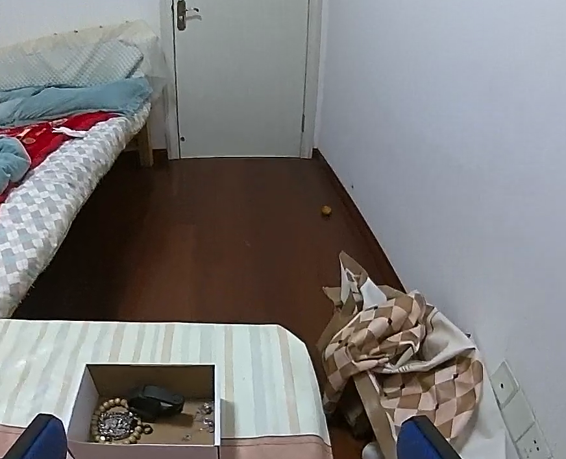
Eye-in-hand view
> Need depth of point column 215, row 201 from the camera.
2.04 m
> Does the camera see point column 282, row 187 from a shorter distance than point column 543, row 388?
no
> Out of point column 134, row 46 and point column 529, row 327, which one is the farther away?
point column 134, row 46
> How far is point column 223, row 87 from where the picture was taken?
2.37 m
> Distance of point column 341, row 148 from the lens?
2.12 m
